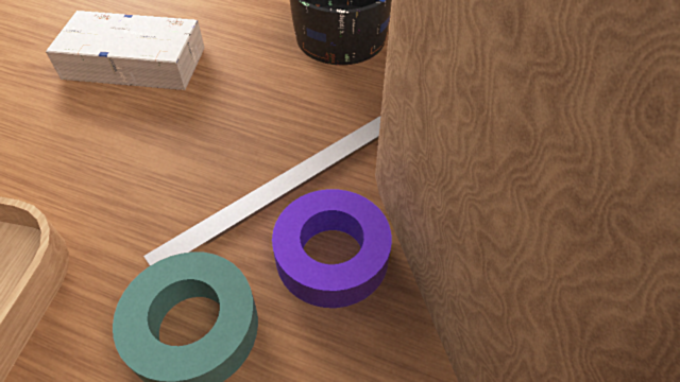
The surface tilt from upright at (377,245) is 90°.
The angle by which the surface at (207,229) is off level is 0°.
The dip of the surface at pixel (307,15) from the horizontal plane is 89°.
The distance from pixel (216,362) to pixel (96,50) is 23.0 cm.
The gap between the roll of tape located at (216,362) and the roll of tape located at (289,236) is 1.7 cm.
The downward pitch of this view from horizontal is 52°.
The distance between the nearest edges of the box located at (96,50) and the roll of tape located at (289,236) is 13.4 cm.
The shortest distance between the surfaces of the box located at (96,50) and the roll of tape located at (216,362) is 14.1 cm.
